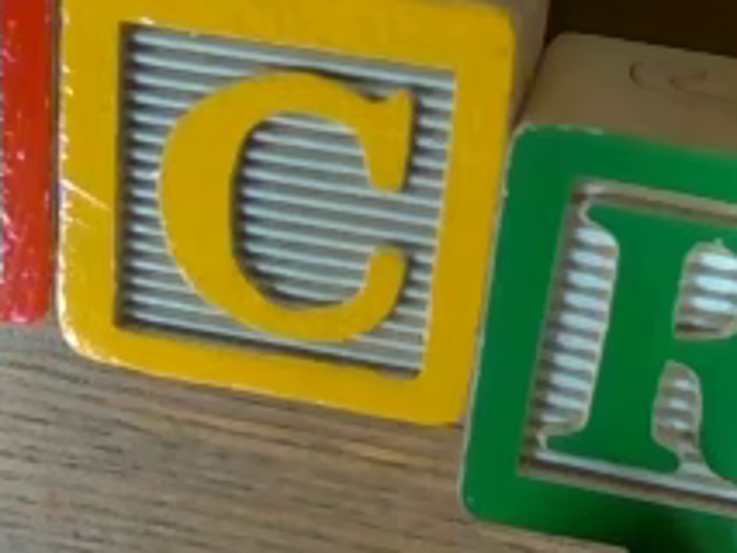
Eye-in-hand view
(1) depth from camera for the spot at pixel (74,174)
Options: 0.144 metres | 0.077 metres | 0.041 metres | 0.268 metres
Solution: 0.077 metres
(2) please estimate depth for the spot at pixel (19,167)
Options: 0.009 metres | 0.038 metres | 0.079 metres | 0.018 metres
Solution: 0.079 metres
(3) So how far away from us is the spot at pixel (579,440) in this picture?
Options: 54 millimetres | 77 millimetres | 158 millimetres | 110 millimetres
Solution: 77 millimetres
